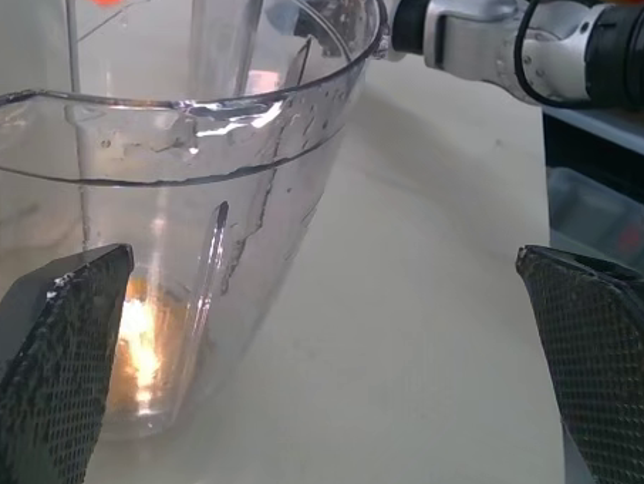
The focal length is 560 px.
Relative to the camera, the spot at <350, 342> sits at a depth of 0.29 m.
Relative to the camera, the spot at <77, 66> sits at a depth of 0.19 m.
Relative to the camera, the spot at <17, 319> sits at a depth of 0.06 m.
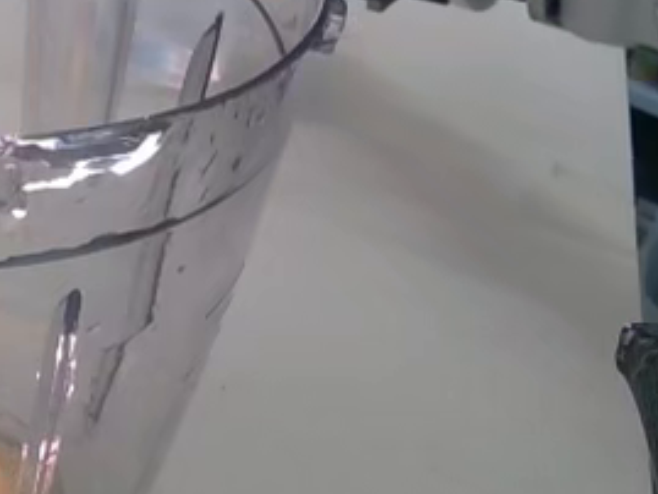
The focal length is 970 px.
Relative to the camera, the spot at <358, 458> sits at a depth of 0.31 m.
Relative to the camera, the spot at <387, 169> sits at a depth of 0.45 m.
Relative to the camera, the spot at <517, 233> sits at a depth of 0.44 m.
